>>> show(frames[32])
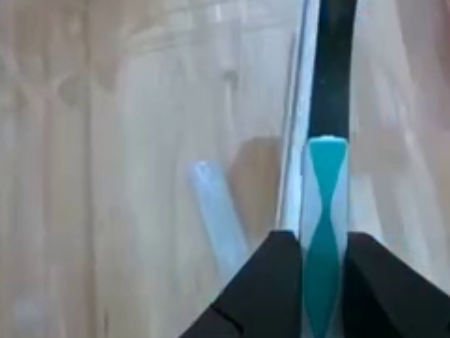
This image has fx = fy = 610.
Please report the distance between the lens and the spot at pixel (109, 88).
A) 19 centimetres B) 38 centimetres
A
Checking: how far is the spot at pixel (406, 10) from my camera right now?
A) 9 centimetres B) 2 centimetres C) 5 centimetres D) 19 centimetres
D
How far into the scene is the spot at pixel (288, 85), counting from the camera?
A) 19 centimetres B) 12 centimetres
A
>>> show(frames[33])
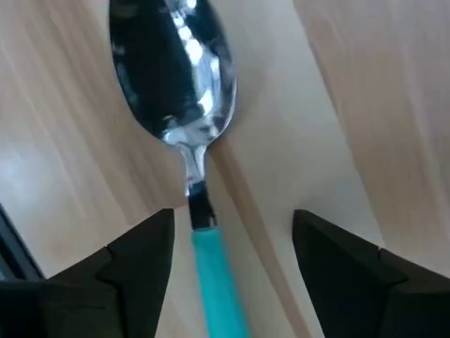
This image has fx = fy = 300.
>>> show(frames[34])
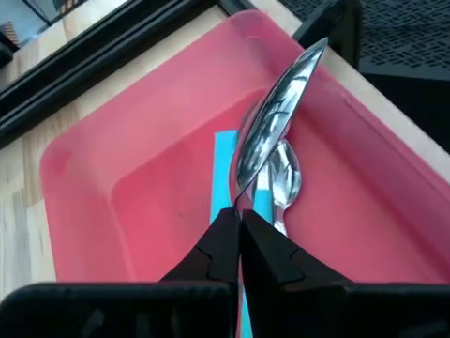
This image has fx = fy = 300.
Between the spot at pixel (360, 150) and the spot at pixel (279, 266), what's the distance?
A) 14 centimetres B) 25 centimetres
A
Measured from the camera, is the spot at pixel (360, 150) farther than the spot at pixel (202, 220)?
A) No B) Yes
A
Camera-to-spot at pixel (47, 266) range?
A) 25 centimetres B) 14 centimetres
A
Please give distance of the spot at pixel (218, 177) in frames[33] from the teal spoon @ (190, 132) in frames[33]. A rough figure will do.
2 centimetres
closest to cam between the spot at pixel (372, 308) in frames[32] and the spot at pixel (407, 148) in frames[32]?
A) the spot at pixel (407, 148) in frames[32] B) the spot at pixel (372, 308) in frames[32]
B
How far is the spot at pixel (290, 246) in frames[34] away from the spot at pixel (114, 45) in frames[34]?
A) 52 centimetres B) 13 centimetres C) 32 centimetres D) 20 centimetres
C
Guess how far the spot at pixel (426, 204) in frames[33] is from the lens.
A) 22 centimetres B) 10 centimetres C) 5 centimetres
B
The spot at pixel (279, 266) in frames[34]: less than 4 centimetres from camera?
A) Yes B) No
B
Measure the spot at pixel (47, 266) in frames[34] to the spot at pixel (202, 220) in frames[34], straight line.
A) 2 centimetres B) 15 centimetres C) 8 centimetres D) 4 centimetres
B
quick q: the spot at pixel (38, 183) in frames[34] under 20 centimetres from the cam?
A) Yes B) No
B
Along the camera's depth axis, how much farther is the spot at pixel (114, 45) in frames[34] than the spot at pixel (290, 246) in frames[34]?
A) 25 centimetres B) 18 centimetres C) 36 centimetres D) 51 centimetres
A
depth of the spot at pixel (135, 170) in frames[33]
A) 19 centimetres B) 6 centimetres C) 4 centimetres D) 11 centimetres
D
